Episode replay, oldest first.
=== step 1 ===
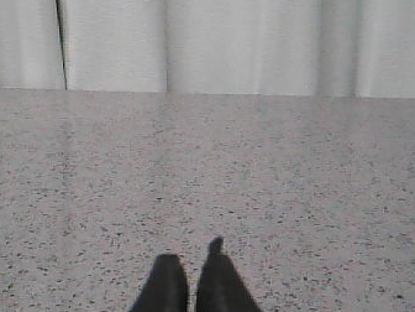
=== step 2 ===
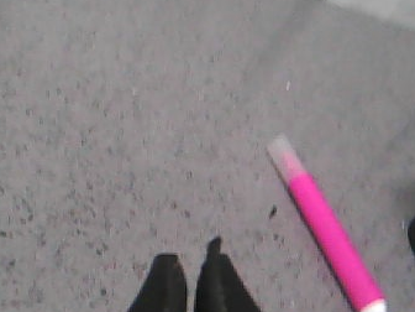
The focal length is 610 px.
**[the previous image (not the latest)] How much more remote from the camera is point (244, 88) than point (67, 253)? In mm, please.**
319 millimetres

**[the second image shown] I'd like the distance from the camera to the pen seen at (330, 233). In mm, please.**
344 millimetres

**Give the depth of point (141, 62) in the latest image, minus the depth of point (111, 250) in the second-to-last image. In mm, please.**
91 millimetres

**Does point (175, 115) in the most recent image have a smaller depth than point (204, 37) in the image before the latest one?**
yes

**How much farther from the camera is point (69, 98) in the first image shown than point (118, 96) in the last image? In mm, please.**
211 millimetres

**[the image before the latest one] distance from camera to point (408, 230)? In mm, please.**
370 millimetres

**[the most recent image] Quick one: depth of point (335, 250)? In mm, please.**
338 millimetres

